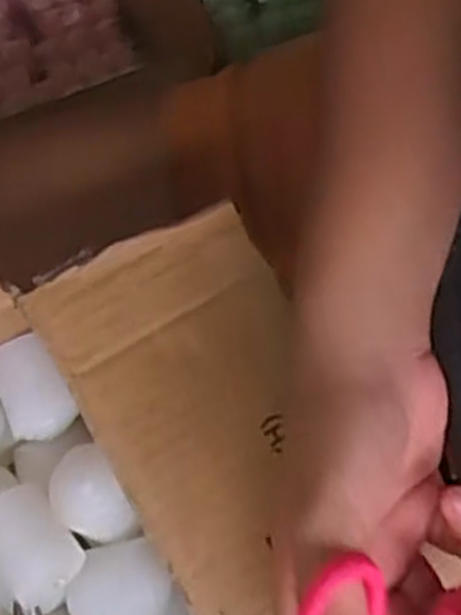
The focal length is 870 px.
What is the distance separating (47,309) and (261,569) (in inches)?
5.19

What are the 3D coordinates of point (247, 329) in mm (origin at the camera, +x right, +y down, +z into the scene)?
(7, 9, 372)

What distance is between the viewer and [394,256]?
1.113 ft

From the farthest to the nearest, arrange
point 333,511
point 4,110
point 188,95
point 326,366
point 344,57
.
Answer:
1. point 4,110
2. point 188,95
3. point 344,57
4. point 326,366
5. point 333,511

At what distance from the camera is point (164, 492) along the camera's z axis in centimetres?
35.5

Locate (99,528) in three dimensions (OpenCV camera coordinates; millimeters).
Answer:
(-60, 99, 404)

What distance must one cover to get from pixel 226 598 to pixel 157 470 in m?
0.054

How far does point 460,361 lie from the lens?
38.9 centimetres

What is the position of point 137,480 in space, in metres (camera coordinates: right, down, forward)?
(-0.038, 0.068, 0.356)

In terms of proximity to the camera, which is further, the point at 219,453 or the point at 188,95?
the point at 188,95

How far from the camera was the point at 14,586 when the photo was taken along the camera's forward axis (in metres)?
0.394

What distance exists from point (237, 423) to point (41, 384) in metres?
0.107

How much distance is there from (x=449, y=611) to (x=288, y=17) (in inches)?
27.99

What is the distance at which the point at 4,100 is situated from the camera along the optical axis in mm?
840

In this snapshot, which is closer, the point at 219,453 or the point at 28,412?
the point at 219,453

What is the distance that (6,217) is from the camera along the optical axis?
1.520 feet

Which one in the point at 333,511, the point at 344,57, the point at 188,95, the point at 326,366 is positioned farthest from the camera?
the point at 188,95

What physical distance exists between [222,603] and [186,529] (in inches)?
1.15

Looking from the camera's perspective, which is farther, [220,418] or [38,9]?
[38,9]

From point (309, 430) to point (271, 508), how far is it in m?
0.084

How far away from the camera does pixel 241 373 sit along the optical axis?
369 millimetres

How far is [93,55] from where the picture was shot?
0.862m

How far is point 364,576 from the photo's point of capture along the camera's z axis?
0.259m
